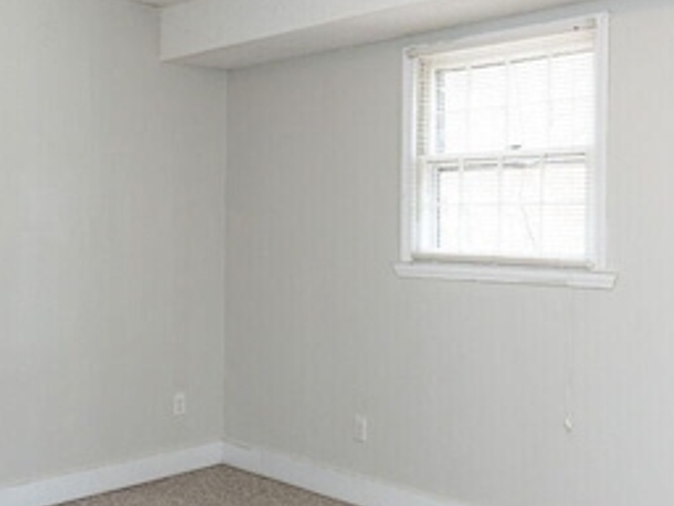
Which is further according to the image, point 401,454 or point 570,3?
point 401,454

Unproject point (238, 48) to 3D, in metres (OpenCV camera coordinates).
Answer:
(-0.51, -1.05, 4.64)

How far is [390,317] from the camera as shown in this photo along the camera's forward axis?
14.8ft

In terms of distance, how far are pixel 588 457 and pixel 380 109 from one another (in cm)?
191

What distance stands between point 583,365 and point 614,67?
1.22 meters

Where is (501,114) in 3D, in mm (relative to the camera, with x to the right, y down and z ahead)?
(738, -624, 4107)

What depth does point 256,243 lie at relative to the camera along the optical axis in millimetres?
5192

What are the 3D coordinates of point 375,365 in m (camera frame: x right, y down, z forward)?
(0.19, 0.56, 4.61)

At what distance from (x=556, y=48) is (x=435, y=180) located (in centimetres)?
85

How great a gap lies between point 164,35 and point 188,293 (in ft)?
4.76

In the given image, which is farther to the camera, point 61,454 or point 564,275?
point 61,454

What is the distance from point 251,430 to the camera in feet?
17.2

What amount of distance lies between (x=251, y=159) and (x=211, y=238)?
528mm

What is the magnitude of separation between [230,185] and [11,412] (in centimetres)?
177

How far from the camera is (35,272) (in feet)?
14.7

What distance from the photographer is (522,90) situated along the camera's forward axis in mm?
4033

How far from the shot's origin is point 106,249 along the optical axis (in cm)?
477

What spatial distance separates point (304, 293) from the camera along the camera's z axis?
16.2ft

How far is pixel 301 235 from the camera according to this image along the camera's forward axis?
4952 mm

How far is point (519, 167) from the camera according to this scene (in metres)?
4.04
